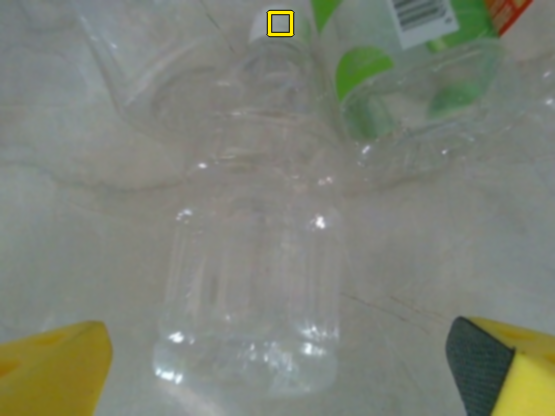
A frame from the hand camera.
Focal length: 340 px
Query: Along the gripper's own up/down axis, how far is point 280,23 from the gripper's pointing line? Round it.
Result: Jog 8 cm up.
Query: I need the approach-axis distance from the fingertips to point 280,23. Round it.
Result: Something like 11 cm.
